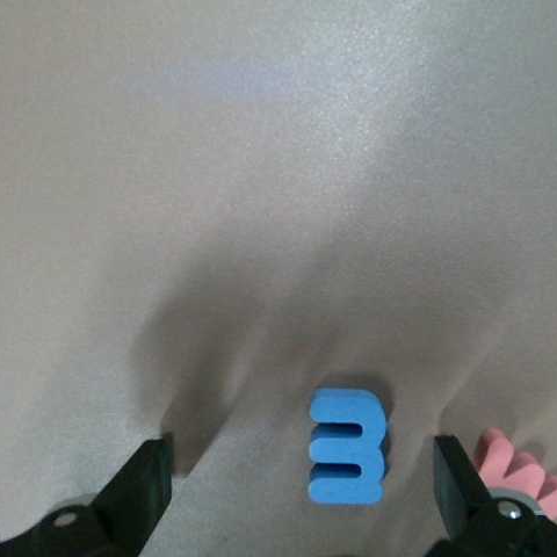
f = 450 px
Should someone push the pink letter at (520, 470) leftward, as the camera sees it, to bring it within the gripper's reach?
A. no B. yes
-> B
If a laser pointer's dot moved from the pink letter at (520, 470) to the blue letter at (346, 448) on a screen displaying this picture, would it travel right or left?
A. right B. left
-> B
